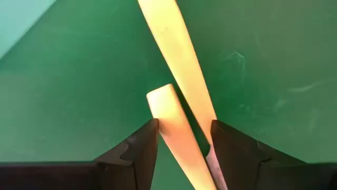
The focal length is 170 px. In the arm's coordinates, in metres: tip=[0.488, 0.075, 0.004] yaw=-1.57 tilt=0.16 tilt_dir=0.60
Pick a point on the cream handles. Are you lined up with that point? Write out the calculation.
Cream handles: at (171, 121)
Where the gripper would land: (185, 126)
Gap right in the image ≈ -0.009 m
Gap up in the image ≈ 0.007 m
Image right, in the arm's axes = (cos(yaw), sin(yaw)) = (cos(-1.57), sin(-1.57)) = (0.001, -1.000)
Image up, in the arm's axes = (-sin(yaw), cos(yaw)) = (1.000, 0.001)
Move = gap right * image right + gap up * image up = -0.009 * (0.001, -1.000) + 0.007 * (1.000, 0.001) = (0.007, 0.009) m
Goal = tip + move = (0.488, 0.075) + (0.007, 0.009) = (0.495, 0.084) m
Length of the move = sqrt(0.007^2 + 0.009^2) = 0.011 m
Lined up (within 0.02 m)? 0.011 < 0.02, so yes
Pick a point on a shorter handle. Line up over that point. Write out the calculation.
Shorter handle: at (160, 114)
Where the gripper would land: (185, 126)
Gap right in the image ≈ -0.015 m
Gap up in the image ≈ 0.011 m
Image right, in the arm's axes = (cos(yaw), sin(yaw)) = (cos(-1.57), sin(-1.57)) = (0.001, -1.000)
Image up, in the arm's axes = (-sin(yaw), cos(yaw)) = (1.000, 0.001)
Move = gap right * image right + gap up * image up = -0.015 * (0.001, -1.000) + 0.011 * (1.000, 0.001) = (0.011, 0.015) m
Goal = tip + move = (0.488, 0.075) + (0.011, 0.015) = (0.499, 0.090) m
Length of the move = sqrt(0.011^2 + 0.015^2) = 0.019 m
Lined up already (within 0.02 m)? 0.019 < 0.02, so yes
